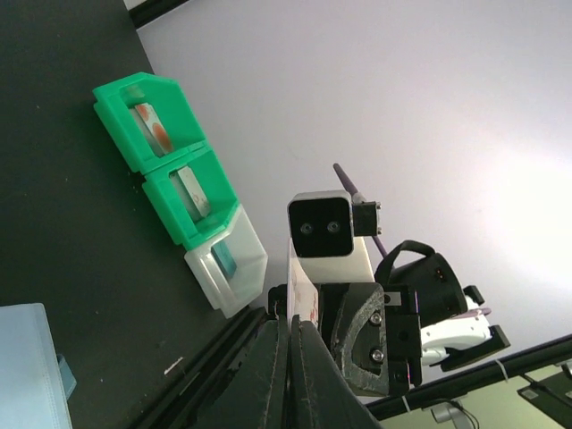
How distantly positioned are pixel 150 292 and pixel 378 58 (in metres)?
0.641

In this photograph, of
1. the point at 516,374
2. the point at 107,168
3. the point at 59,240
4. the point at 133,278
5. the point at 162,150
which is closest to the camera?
the point at 59,240

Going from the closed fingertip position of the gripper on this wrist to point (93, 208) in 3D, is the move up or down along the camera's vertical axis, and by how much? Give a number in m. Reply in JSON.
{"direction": "up", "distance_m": 0.042}

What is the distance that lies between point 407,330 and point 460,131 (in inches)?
24.31

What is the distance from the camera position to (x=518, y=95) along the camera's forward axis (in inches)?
27.59

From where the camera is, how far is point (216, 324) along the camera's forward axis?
1.787ft

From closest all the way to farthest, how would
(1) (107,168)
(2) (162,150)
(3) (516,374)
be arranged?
(1) (107,168) < (2) (162,150) < (3) (516,374)

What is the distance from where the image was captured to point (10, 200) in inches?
11.28

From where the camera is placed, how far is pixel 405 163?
2.420 feet

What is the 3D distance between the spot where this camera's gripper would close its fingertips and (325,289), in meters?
0.135

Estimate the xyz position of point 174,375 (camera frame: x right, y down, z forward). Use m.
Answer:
(-0.128, 0.180, 0.397)

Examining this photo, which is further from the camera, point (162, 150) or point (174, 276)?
point (162, 150)

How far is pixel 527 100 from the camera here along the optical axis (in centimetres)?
69.9

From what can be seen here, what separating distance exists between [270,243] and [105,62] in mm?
456

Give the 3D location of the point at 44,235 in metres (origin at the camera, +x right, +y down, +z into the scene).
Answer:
(-0.213, 0.016, 0.305)

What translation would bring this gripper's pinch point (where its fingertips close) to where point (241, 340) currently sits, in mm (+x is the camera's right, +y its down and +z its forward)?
(-78, 178, 502)

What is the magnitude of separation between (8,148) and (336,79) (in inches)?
24.19

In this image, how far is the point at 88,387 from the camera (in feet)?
0.933

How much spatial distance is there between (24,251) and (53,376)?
10.5 cm

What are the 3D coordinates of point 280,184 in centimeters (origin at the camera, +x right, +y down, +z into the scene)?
(-1.5, -7.2, 77.5)

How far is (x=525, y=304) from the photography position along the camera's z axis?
2.335 ft

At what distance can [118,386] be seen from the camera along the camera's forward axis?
314 mm

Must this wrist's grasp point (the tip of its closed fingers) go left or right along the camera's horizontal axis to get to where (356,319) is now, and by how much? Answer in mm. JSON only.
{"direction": "right", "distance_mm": 35}

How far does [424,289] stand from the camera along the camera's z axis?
0.292m

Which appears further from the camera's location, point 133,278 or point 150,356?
point 133,278

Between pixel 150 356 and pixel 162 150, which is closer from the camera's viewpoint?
pixel 150 356

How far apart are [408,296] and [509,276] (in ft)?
2.024
